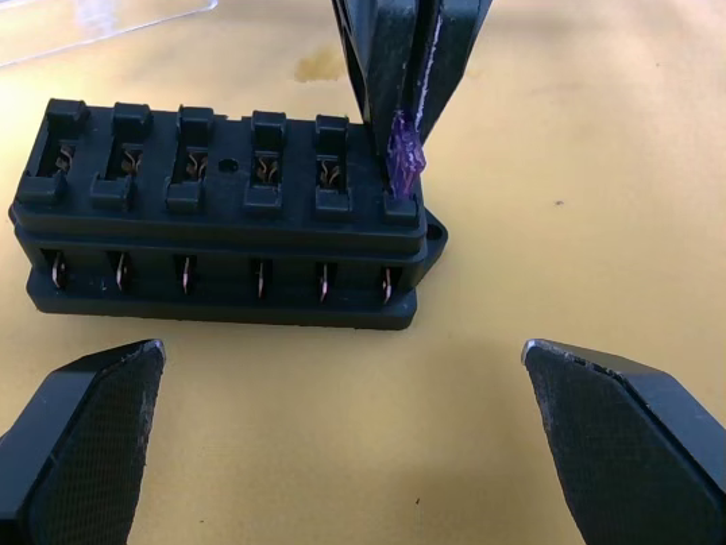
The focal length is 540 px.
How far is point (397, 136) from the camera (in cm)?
10.9
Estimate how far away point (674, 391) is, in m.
0.072
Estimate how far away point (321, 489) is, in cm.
10.9
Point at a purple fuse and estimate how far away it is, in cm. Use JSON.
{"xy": [406, 162], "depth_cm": 10.6}
